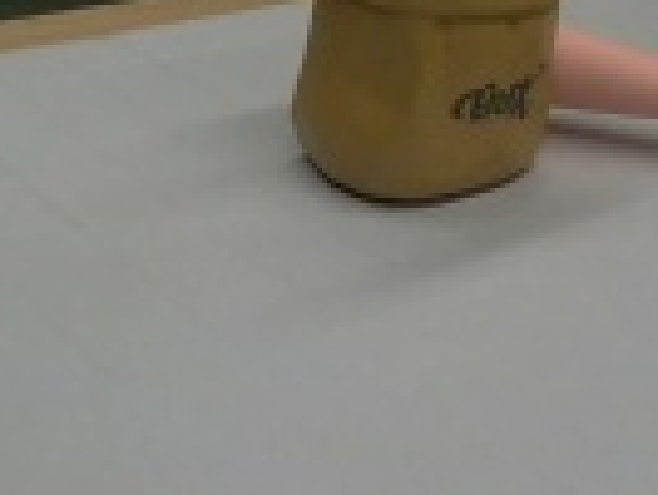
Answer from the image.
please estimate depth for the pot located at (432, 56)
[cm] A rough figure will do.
31
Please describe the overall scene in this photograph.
A tan-brown object with rounded lower edges and dark, stylised lettering stands on a pale grey surface, with its top cut off by the frame. A smooth pink object extends from behind it towards the right edge. The image is somewhat blurry, and most of the surface in the foreground is empty.
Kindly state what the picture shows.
The picture shows the lower part of a tan-brown object with dark lettering on a grey surface, with a pink object partly visible beside it.
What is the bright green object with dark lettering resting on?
The object is tan-brown, not green; it rests on a grey surface.
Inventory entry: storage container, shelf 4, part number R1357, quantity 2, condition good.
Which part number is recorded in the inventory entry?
R1357
